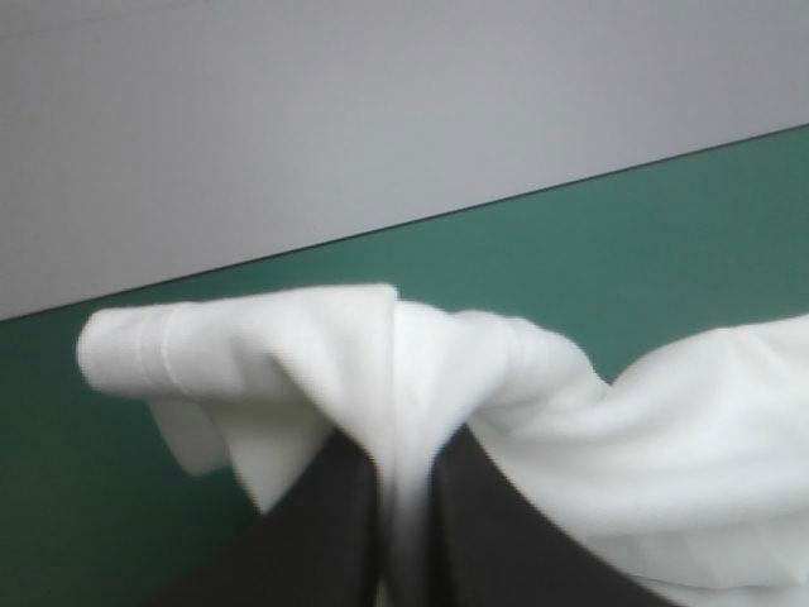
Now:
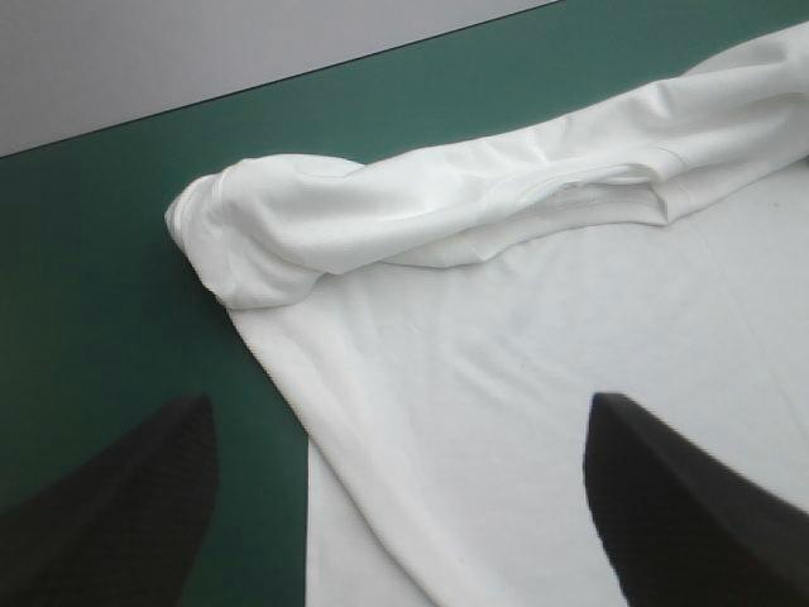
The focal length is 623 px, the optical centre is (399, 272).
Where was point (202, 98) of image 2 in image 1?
[282, 249]
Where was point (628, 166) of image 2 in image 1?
out of view
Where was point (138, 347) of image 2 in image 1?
out of view
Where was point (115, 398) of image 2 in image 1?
out of view
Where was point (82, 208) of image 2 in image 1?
[65, 425]
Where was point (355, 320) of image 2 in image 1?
out of view
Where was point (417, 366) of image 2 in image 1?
out of view
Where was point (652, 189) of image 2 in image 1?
out of view
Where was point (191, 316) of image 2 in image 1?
out of view
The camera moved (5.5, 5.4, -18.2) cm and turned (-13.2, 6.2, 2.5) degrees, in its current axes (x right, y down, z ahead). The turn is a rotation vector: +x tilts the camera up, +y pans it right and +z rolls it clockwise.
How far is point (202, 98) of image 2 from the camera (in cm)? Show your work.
Match in image 1: (282, 249)
Lens distortion: small
With the camera's turn undone = (282, 249) rotated by (13.2, -6.2, -2.5) degrees = (200, 106)
Parallax in y = 106 - 98 = 8 px, too small to triangulate
Depth by eye ≈ 46.5 cm
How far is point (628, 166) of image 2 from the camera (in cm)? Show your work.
Match in image 1: out of view, so can't triangulate
Depth by eye ≈ 43.7 cm
